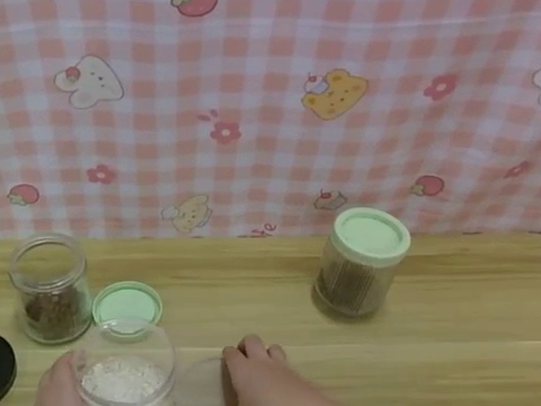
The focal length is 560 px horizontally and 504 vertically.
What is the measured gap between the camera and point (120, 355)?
607 millimetres

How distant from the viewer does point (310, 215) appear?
2.497 ft

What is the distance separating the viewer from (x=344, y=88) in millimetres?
595

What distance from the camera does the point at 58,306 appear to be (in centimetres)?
61.7

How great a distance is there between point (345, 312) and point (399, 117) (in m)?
0.248

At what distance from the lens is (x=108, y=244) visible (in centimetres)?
72.2

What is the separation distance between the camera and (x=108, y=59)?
0.534 metres

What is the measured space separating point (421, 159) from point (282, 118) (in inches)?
7.44

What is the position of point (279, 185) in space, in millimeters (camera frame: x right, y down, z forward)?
(10, -24, 709)

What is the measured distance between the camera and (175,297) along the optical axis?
66.8cm

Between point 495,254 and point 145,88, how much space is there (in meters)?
0.530

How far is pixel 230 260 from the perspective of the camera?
2.440 feet

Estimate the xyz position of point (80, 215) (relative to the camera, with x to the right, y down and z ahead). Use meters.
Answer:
(-0.242, 0.019, 0.697)

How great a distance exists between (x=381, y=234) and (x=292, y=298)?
0.152 metres

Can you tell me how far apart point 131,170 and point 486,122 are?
41.3 cm

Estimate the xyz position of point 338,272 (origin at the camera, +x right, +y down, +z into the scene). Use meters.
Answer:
(0.071, 0.082, 0.641)

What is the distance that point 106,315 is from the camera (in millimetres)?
626
